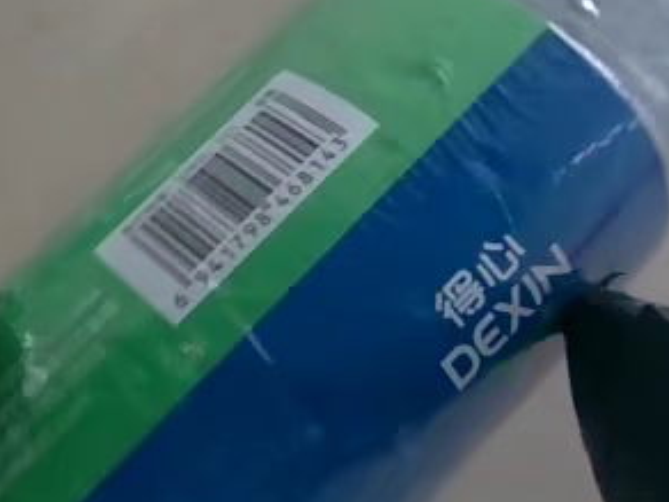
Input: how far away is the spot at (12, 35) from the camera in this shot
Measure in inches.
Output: Approx. 6 inches.
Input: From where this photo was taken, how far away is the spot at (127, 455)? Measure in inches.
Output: Approx. 3 inches.
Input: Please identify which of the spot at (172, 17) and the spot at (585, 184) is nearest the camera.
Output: The spot at (585, 184).
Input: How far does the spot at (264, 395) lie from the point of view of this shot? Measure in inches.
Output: Approx. 3 inches.
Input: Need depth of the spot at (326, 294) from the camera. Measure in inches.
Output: Approx. 4 inches.
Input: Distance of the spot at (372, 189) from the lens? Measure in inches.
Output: Approx. 4 inches.
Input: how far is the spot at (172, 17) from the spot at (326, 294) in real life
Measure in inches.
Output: Approx. 3 inches.
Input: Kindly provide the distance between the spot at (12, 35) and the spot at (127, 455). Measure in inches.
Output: Approx. 4 inches.
